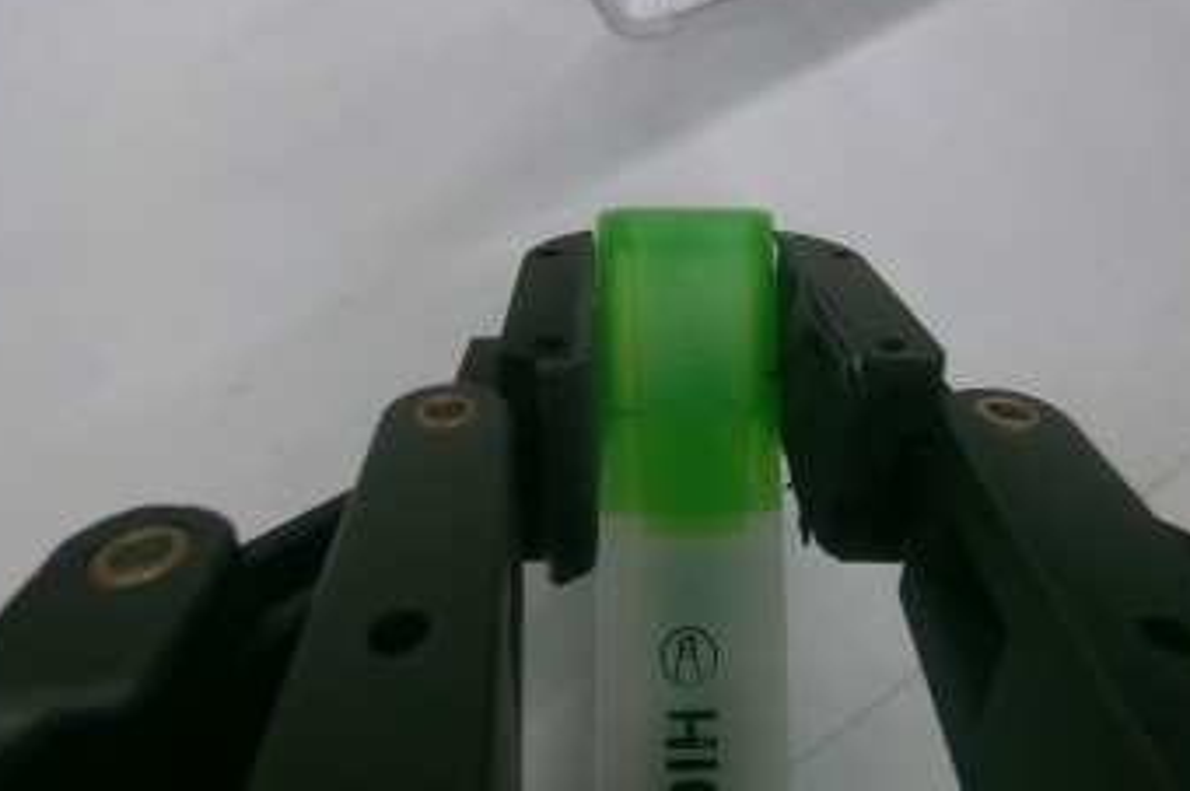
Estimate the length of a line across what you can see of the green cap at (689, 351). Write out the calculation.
Physical span ≈ 4.1 cm
Endpoints: (689, 211), (689, 533)
Apparent span = 533 - 211 = 322 px
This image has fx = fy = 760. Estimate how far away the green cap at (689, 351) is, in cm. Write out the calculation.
Distance = focal length · physical span / apparent span = 760 · 4.1 / 322 = 9.7 cm
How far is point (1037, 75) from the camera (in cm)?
16.7
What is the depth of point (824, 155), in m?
0.155
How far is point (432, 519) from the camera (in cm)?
6.4
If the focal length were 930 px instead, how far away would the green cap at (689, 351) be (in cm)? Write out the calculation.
Distance = focal length · physical span / apparent span = 930 · 4.1 / 322 = 11.8 cm
